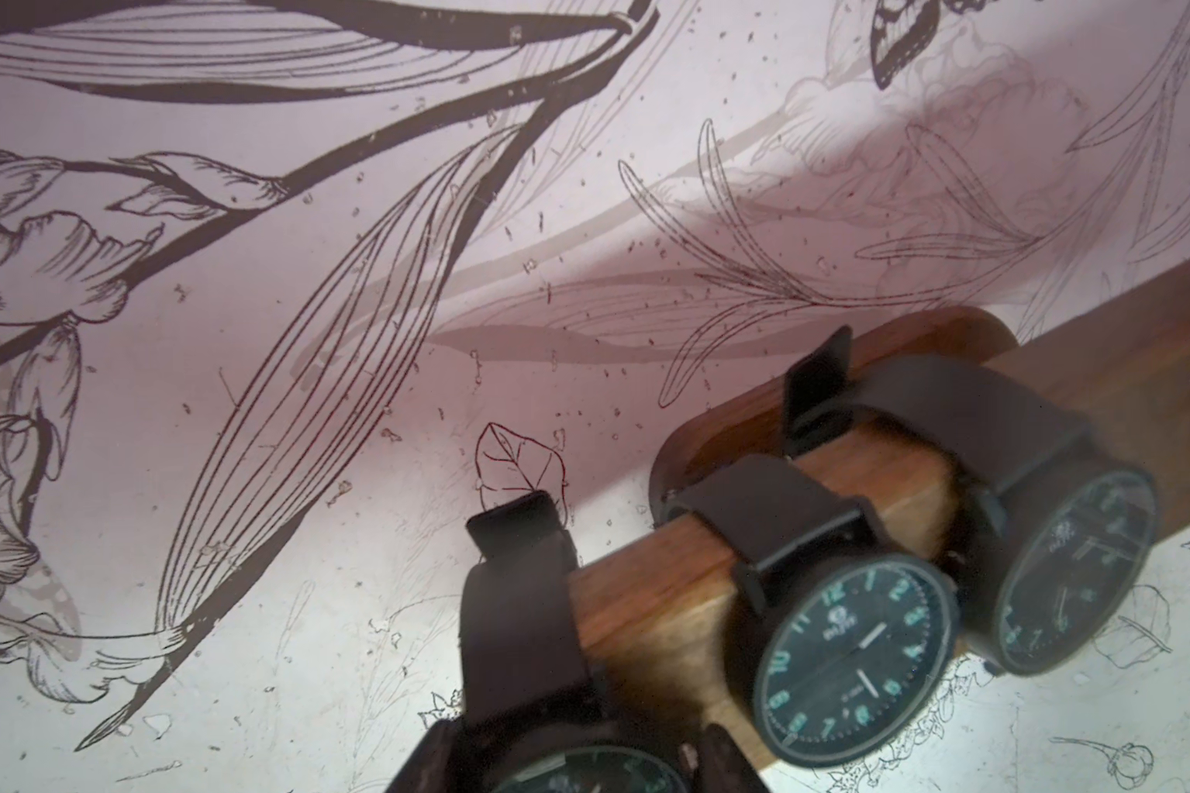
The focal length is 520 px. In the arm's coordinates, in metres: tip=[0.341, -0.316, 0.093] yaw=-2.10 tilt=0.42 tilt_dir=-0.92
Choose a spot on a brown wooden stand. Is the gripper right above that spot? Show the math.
Brown wooden stand: pixel (1160, 392)
Where the gripper would land: (581, 751)
Offset right in the image ≈ 0.109 m
Offset up in the image ≈ 0.060 m
Image right, in the arm's axes = (cos(yaw), sin(yaw)) = (cos(-2.10), sin(-2.10)) = (-0.505, -0.863)
Image up, in the arm's axes = (-sin(yaw), cos(yaw)) = (0.863, -0.505)
Move = offset right · image right + offset up · image up = 0.109 · (-0.505, -0.863) + 0.060 · (0.863, -0.505) = (-0.003, -0.124) m
Goal = tip + move = (0.341, -0.316) + (-0.003, -0.124) = (0.338, -0.440) m
Distance to move = √((-0.003)² + (-0.124)²) = 0.124 m
Lined up (within 0.02 m)? 0.124 ≥ 0.02, so no
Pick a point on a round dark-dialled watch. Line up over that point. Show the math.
Round dark-dialled watch: pixel (1052, 540)
Where the gripper would land: (581, 751)
Offset right in the image ≈ 0.077 m
Offset up in the image ≈ 0.037 m
Image right, in the arm's axes = (cos(yaw), sin(yaw)) = (cos(-2.10), sin(-2.10)) = (-0.505, -0.863)
Image up, in the arm's axes = (-sin(yaw), cos(yaw)) = (0.863, -0.505)
Move = offset right · image right + offset up · image up = 0.077 · (-0.505, -0.863) + 0.037 · (0.863, -0.505) = (-0.007, -0.085) m
Goal = tip + move = (0.341, -0.316) + (-0.007, -0.085) = (0.334, -0.401) m
Distance to move = √((-0.007)² + (-0.085)²) = 0.085 m
Lined up already (within 0.02 m)? 0.085 ≥ 0.02, so no
